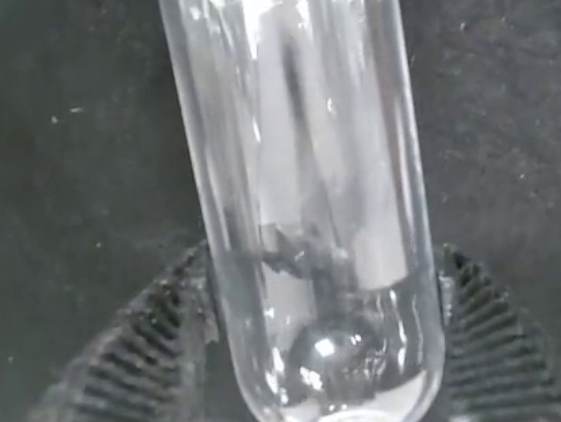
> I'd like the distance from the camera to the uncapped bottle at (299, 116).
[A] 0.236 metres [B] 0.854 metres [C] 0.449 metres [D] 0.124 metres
[D] 0.124 metres
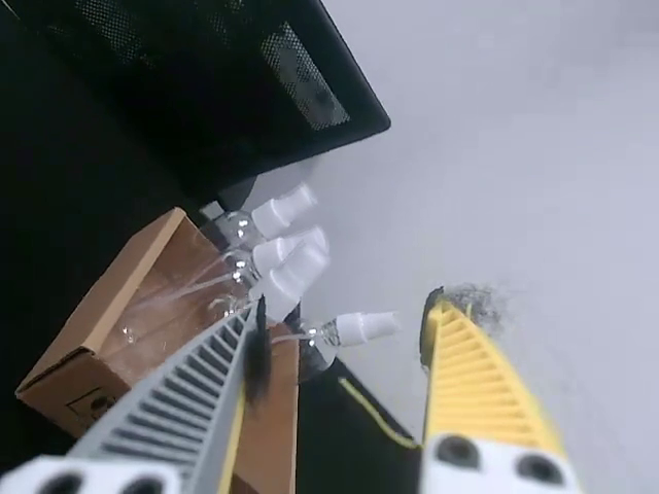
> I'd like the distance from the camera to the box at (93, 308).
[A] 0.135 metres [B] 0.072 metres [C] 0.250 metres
[C] 0.250 metres
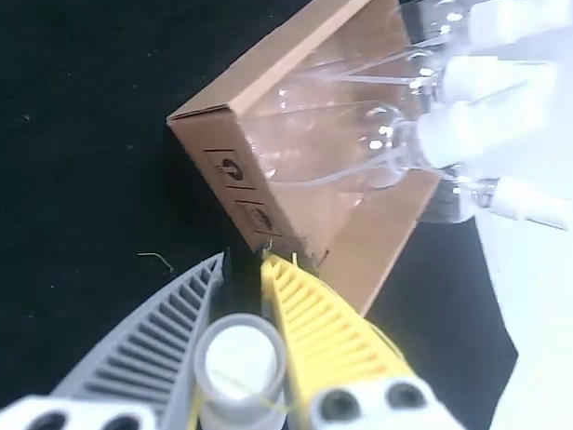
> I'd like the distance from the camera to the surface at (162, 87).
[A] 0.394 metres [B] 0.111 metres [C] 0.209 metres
[C] 0.209 metres
